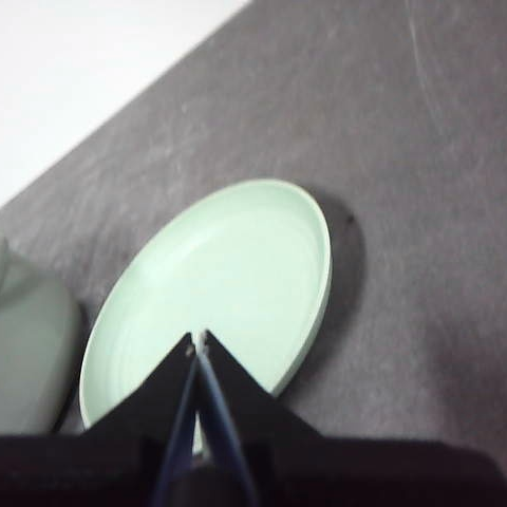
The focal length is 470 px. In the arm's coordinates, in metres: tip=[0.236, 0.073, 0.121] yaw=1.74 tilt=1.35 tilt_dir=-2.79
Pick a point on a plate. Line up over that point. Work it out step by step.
Plate: at (264, 264)
Spot straight below the gripper: (372, 496)
Gap right in the picture ≈ -0.023 m
Gap up in the picture ≈ 0.150 m
Picture right, in the arm's axes = (cos(yaw), sin(yaw)) = (cos(1.74), sin(1.74)) = (-0.168, 0.986)
Picture up, in the arm's axes = (-sin(yaw), cos(yaw)) = (-0.986, -0.168)
Move = gap right × picture right + gap up × picture up = -0.023 × (-0.168, 0.986) + 0.150 × (-0.986, -0.168) = (-0.144, -0.048) m
Target = tip + move = (0.236, 0.073) + (-0.144, -0.048) = (0.092, 0.025) m
Length of the move = √((-0.144)² + (-0.048)²) = 0.152 m
Lined up before the move (within 0.02 m)? 0.152 ≥ 0.02, so no
